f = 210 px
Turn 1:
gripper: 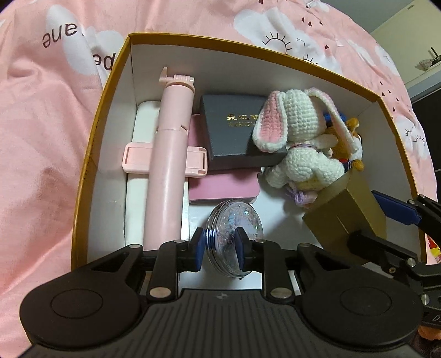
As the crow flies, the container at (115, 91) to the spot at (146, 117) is 74 millimeters.
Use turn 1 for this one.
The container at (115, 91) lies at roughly 119 millimeters from the camera.
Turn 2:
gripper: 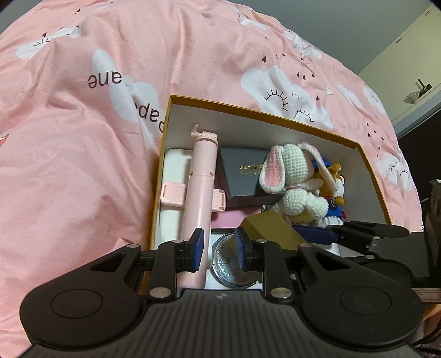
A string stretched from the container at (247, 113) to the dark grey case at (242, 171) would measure 71 millimeters.
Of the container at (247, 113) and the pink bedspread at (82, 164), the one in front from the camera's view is the pink bedspread.
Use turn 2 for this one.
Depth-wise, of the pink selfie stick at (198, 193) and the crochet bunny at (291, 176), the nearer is the pink selfie stick.
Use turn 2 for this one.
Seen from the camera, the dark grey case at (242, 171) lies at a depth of 250 millimeters.
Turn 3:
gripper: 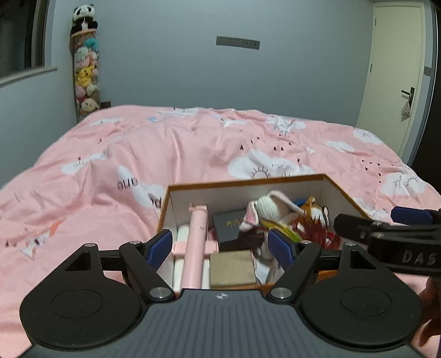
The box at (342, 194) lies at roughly 303 millimeters from the camera.
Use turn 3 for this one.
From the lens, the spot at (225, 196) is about 359 millimeters away.
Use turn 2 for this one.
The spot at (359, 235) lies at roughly 164 millimeters from the camera.
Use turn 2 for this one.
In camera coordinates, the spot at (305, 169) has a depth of 250 millimeters.
